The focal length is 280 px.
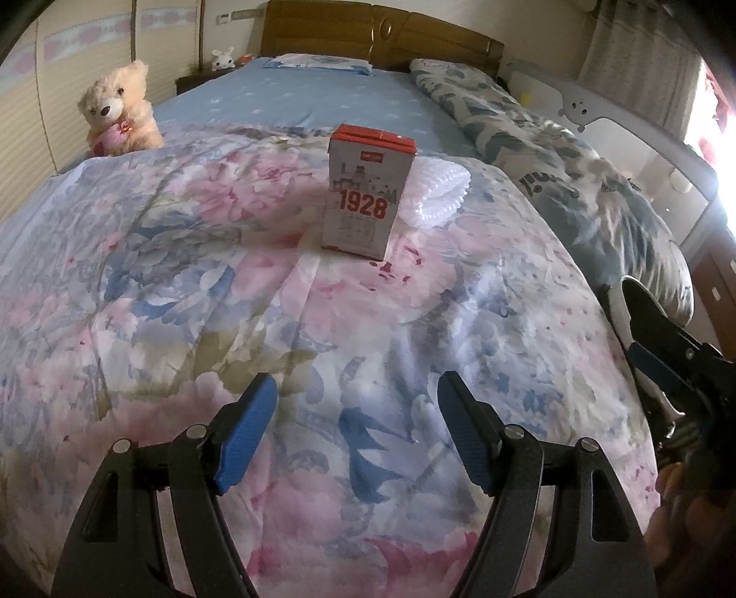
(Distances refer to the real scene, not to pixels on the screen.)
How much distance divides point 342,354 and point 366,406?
0.031 metres

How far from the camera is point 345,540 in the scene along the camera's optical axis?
0.090 meters

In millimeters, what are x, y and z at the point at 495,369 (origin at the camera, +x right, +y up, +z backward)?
(85, -40, -153)

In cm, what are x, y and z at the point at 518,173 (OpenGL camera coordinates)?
(28.7, 22.6, -40.0)

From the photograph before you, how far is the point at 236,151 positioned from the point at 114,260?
0.640 feet

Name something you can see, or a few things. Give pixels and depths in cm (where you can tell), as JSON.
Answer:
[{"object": "teddy bear", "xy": [120, 110]}, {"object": "white foam net", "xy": [437, 191]}, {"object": "rolled blue-patterned duvet", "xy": [552, 156], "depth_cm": 44.1}]

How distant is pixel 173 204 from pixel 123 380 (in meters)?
0.170

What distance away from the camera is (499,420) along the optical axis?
76 mm

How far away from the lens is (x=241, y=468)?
0.073 metres

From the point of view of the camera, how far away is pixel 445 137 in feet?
2.175

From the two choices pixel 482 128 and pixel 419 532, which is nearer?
pixel 419 532

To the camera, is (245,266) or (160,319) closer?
(160,319)

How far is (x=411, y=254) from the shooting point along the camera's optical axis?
8.09 inches

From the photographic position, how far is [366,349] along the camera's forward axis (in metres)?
0.152

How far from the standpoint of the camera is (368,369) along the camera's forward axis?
0.145 metres

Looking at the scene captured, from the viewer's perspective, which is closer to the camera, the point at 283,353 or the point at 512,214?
the point at 283,353

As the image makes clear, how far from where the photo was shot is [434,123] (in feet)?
2.426

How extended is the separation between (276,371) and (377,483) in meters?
0.074
